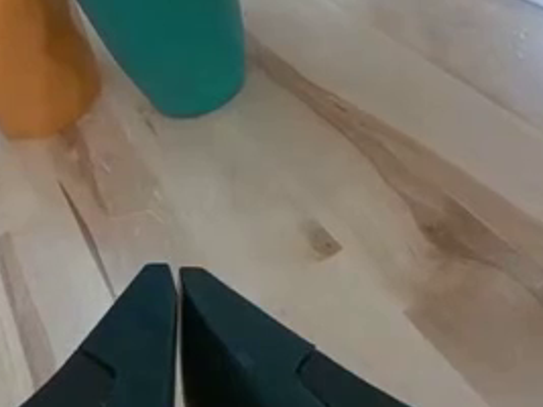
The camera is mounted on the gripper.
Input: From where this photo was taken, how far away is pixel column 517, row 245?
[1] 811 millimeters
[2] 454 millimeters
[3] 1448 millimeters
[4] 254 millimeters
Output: 4
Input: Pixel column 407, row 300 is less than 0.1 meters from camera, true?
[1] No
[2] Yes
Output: 1
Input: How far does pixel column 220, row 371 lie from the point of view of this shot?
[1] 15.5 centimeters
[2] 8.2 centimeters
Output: 2
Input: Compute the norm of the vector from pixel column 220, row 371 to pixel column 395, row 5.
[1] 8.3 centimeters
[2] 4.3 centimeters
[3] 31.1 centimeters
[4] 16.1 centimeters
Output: 3
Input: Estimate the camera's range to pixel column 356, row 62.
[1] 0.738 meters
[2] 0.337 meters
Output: 2
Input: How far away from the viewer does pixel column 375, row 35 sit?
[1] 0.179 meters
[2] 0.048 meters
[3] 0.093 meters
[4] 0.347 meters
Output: 4
